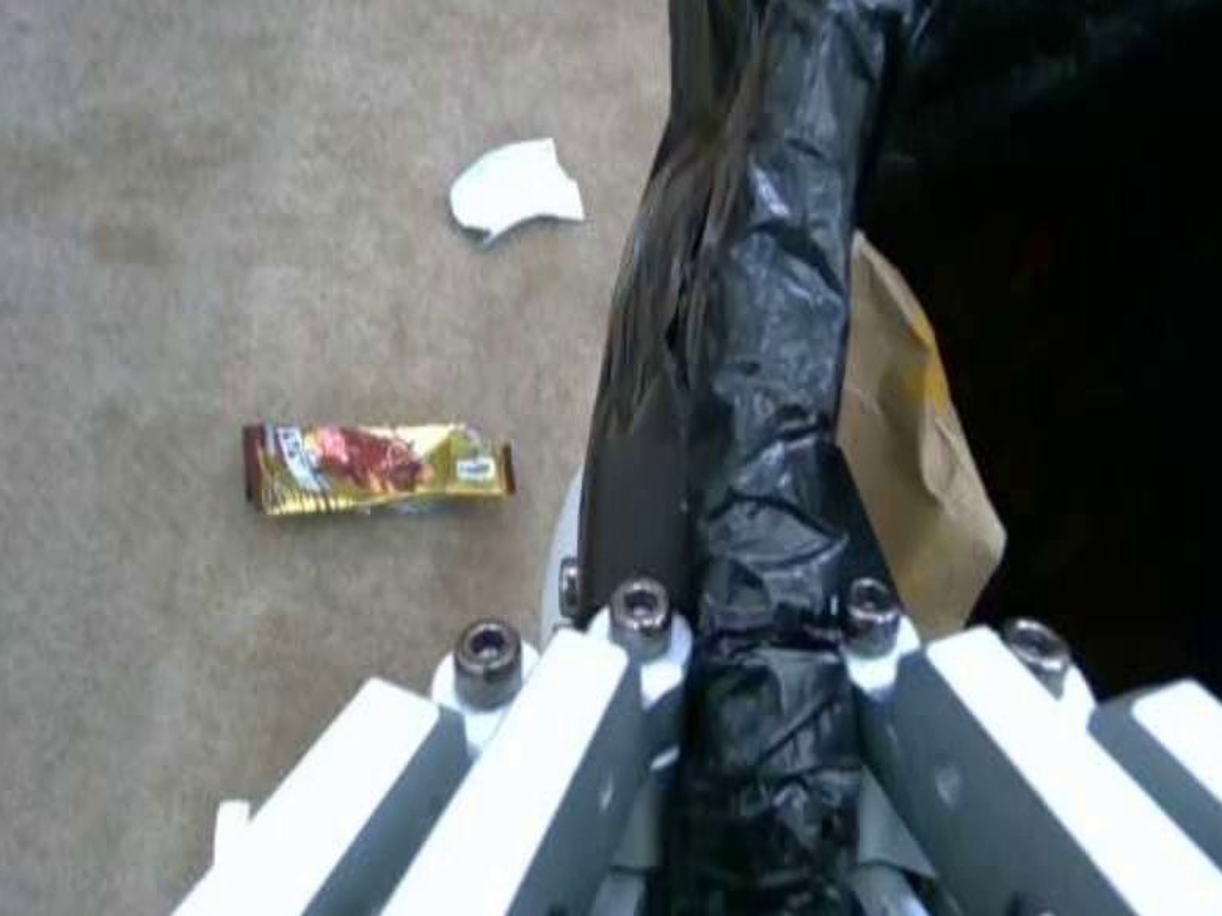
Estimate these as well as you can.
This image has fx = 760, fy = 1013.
Operator: Could you estimate how far the brown paper bag is from the camera?
Robot: 0.199 meters.
Operator: From this vantage point, how far off is the white scrap?
Robot: 0.766 meters.
Operator: Compute the real length of the gold wrapper.
Robot: 0.195 meters.
